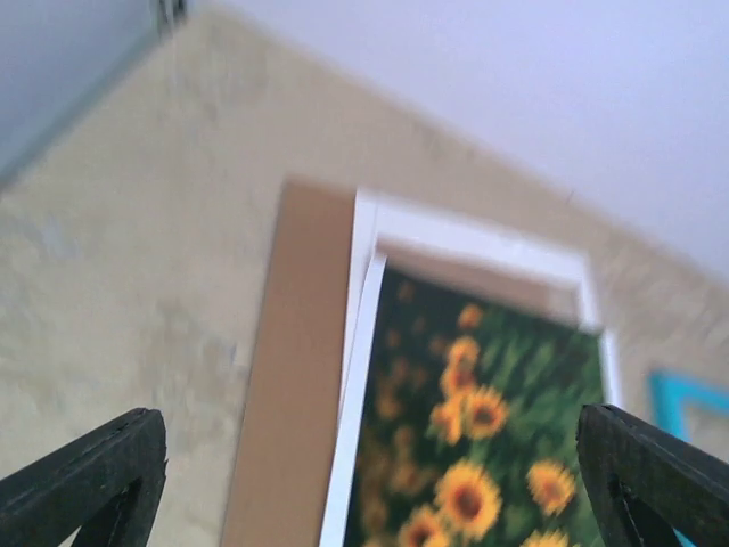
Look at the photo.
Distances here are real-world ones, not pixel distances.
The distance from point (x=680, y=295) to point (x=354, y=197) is 0.457m.
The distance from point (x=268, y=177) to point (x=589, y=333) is 0.386m.
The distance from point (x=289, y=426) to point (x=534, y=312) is 0.288m.
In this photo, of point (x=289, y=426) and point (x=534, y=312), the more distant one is point (x=534, y=312).
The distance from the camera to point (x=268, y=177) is 0.440m.
